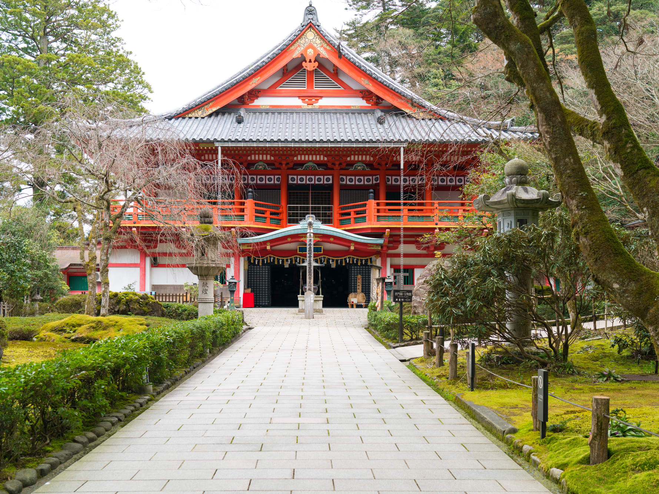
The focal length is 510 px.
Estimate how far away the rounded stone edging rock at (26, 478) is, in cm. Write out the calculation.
Edge pixels: (14, 477), (37, 477)
True size ≈ 18.0 cm
Apparent size = 37 - 14 = 23 px
Depth = focal length * true size / apparent size = 510 * 18.0 / 23 = 399.1 cm
